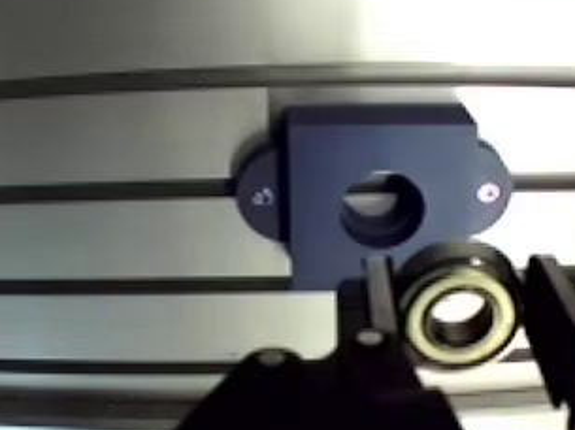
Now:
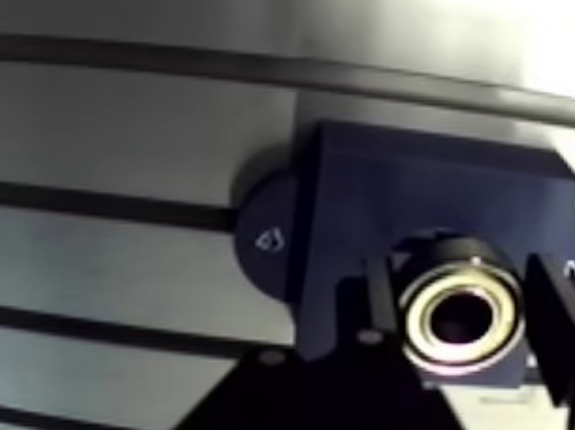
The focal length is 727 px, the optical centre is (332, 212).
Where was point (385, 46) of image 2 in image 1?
[323, 47]
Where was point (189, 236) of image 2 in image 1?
[202, 203]
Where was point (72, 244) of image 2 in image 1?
[115, 222]
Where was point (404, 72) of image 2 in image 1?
[341, 63]
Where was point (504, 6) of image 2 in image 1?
[407, 5]
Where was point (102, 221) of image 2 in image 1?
[136, 201]
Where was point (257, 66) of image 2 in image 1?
[235, 73]
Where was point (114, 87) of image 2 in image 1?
[133, 102]
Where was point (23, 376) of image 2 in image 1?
[86, 332]
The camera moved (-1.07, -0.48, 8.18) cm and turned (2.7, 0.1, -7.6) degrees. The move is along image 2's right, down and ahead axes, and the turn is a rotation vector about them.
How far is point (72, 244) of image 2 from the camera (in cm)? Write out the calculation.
In image 1: (115, 222)
Lens distortion: too large to triangulate
Depth: about 23.1 cm
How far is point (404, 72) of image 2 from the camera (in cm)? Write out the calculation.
In image 1: (341, 63)
Lens distortion: small
With the camera's turn undone = (341, 63) rotated by (-2.7, -0.1, 7.6) degrees = (357, 101)
Disparity in x = 357 - 404 = -47 px
Pixels from centre = 357 - 332 = 25 px
Depth = (focal length * move right - pixels from centre * move ahead) / disparity = (727 * (-1.07) - 25 * 8.18) / (-47) = (-777.89 - 204.5) / (-47) = -982.39 / (-47) = 20.9 cm
